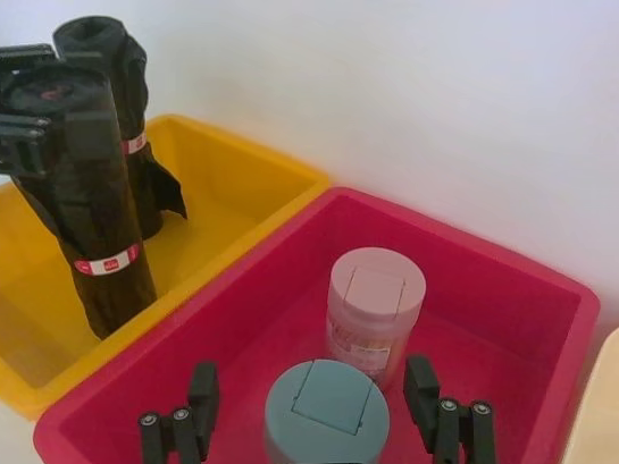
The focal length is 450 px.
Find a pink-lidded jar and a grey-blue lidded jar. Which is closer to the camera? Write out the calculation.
Pink-lidded jar: pixel (374, 295), depth ≈ 22.5 cm
Grey-blue lidded jar: pixel (326, 414), depth ≈ 17.4 cm
Depths: 17.4 < 22.5
Answer: grey-blue lidded jar
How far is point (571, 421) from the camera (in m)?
0.187
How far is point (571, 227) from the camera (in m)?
0.248
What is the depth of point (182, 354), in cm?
23.5
